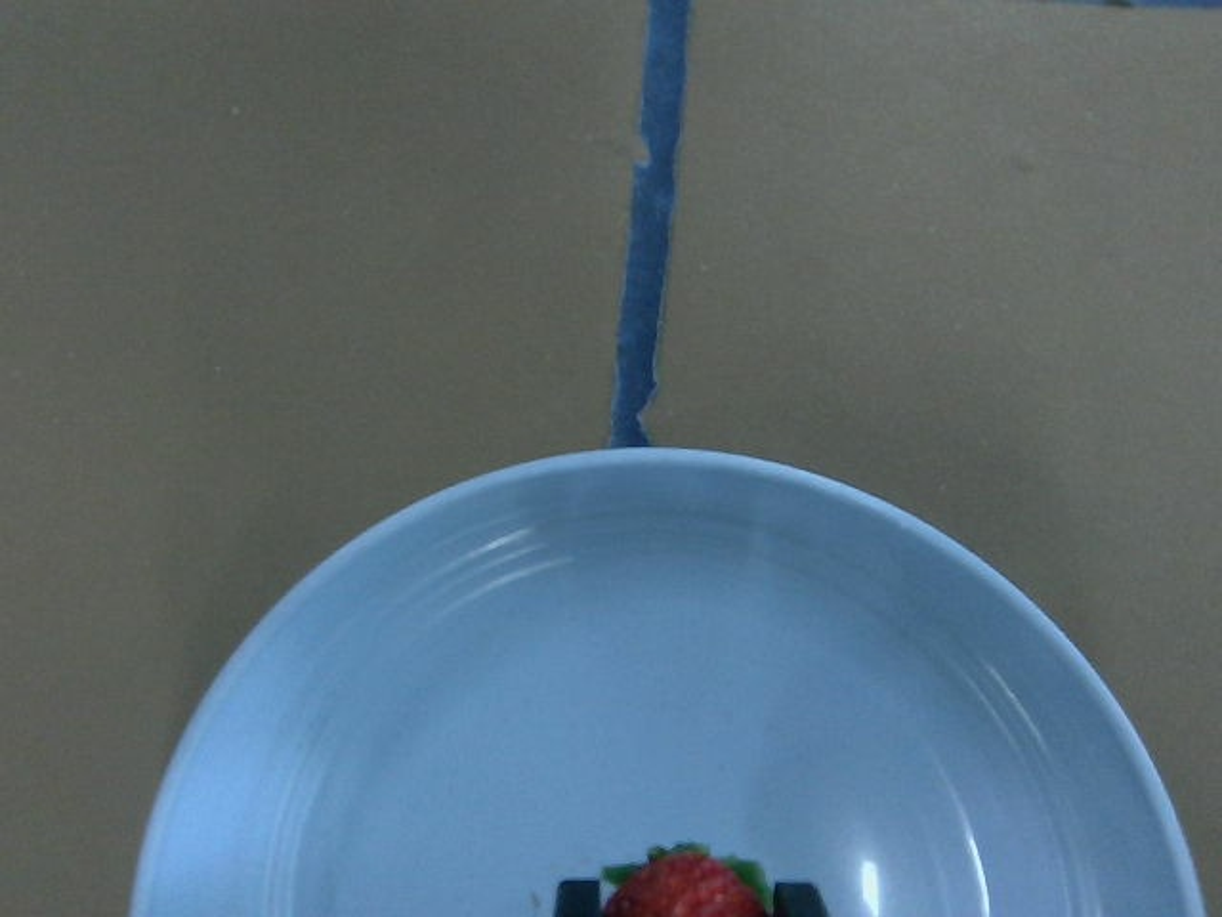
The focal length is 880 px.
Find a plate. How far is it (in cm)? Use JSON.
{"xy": [592, 658], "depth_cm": 18.8}
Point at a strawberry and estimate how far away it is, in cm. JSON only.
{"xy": [680, 883], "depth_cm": 14.1}
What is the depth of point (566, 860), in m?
0.187
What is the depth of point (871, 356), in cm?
19.1
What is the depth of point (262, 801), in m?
0.181
